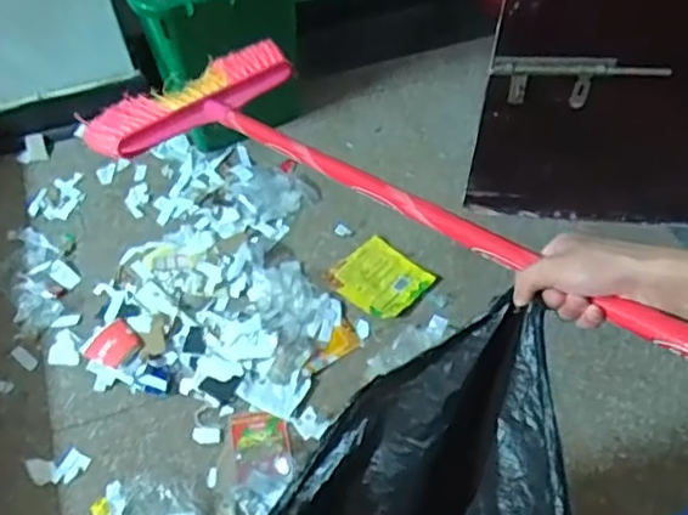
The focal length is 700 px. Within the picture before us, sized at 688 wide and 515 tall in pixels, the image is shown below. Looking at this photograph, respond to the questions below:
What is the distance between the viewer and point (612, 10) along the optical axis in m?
1.228

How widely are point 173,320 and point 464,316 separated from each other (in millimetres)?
673

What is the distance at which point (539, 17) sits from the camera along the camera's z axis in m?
1.258

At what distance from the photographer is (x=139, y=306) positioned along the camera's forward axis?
5.325 ft

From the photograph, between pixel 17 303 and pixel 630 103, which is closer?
pixel 630 103

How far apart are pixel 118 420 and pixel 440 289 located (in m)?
0.780

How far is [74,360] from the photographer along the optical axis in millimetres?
1565

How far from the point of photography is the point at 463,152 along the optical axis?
1.903 meters

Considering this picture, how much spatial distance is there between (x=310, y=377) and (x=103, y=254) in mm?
612

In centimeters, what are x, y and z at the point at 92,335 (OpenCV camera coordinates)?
(-57.3, 17.9, 159.2)

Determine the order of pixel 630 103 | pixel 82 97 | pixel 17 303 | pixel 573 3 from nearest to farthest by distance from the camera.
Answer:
1. pixel 573 3
2. pixel 630 103
3. pixel 17 303
4. pixel 82 97

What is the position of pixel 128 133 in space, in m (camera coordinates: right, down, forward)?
(-0.285, -0.165, 0.921)

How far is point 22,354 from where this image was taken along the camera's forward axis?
5.187 ft

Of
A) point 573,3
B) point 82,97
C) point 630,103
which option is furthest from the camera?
point 82,97

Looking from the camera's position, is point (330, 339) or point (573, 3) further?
point (330, 339)

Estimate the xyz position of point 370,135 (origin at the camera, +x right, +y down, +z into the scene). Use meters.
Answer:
(0.073, -0.339, 1.937)

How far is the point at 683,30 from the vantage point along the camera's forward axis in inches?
49.77

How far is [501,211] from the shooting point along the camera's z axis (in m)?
1.743

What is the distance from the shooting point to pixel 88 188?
182.6 cm

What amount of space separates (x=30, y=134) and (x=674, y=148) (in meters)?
1.643

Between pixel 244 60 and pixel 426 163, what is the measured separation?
975 mm

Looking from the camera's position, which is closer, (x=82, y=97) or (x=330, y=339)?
(x=330, y=339)

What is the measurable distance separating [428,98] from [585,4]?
0.770 m
